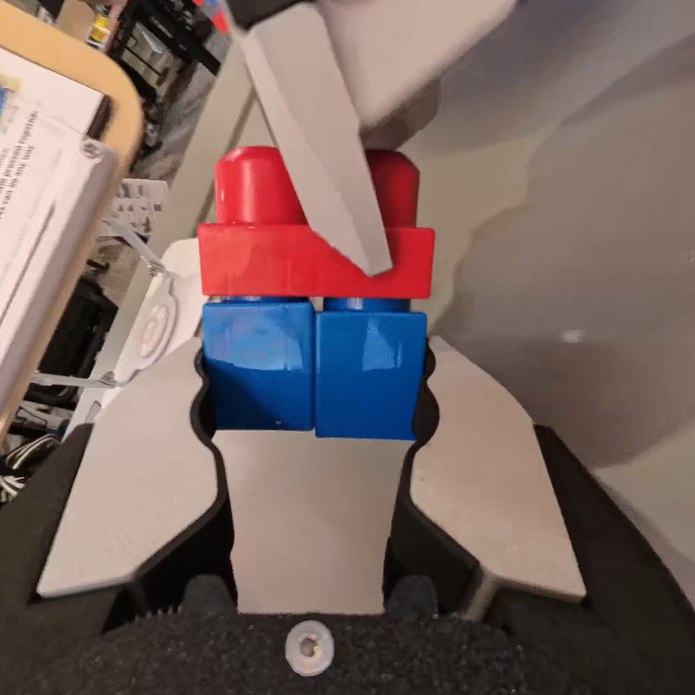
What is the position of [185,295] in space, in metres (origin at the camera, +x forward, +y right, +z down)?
(0.403, -0.168, -0.051)

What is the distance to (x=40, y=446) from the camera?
66.99 inches

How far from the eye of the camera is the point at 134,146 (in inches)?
11.76

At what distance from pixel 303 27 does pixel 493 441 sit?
0.089 meters

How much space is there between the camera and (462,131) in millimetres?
237

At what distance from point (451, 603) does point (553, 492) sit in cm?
2.7

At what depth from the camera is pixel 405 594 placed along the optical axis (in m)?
0.056

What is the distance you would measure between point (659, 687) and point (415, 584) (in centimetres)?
3.0

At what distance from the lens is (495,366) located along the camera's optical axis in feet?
0.571

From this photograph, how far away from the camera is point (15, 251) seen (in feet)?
0.863

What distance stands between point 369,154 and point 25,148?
0.295m

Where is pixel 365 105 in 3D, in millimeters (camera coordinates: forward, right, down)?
(89, 3, -50)

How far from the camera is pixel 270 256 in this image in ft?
0.357

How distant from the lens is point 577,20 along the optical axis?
0.214 metres

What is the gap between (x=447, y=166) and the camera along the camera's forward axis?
0.771 ft

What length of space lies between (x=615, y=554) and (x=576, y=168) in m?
0.170

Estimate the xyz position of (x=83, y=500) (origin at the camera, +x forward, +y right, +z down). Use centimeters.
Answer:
(6.7, -4.8, 2.8)

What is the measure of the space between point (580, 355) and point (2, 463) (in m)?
2.319
